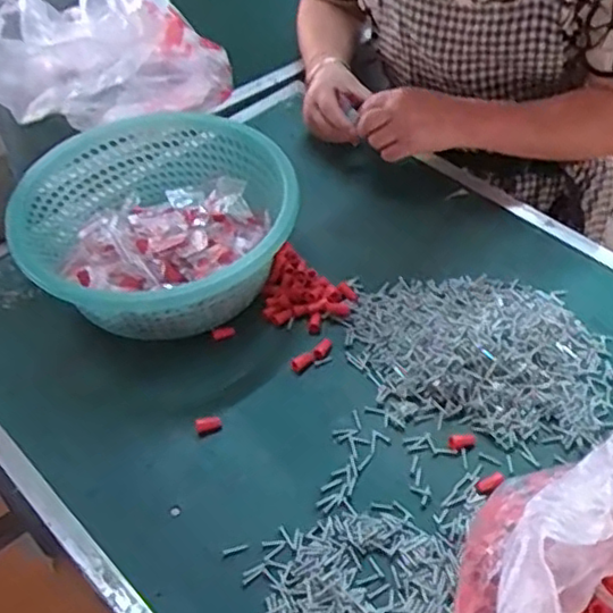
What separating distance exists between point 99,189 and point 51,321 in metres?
0.159

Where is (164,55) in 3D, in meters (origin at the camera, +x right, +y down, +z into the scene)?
(-0.182, -0.321, 0.946)

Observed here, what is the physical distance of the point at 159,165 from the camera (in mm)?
854

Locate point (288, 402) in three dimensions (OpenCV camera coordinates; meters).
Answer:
(-0.016, 0.090, 0.673)

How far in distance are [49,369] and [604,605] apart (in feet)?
1.749

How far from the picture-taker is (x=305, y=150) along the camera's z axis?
959 mm

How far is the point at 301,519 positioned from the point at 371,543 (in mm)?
61

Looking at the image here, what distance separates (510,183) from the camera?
955 millimetres

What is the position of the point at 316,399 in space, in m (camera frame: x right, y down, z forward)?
(0.009, 0.087, 0.674)

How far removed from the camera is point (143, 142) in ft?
2.842

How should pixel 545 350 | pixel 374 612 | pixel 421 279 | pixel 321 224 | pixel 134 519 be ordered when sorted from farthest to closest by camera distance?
pixel 321 224 > pixel 421 279 > pixel 545 350 > pixel 134 519 > pixel 374 612

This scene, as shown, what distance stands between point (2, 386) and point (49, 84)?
0.455 m

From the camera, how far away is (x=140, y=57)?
91.0 cm

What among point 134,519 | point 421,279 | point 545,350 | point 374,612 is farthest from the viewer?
point 421,279

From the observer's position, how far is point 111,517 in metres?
0.607

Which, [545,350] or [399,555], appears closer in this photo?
[399,555]

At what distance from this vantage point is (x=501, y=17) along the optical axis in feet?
2.728

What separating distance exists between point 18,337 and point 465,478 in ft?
1.511

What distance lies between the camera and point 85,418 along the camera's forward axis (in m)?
0.679

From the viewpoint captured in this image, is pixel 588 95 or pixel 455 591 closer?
pixel 455 591

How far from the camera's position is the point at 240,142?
818 millimetres

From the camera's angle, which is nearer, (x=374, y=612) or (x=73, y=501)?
(x=374, y=612)

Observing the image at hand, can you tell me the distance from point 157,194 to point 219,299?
0.778ft
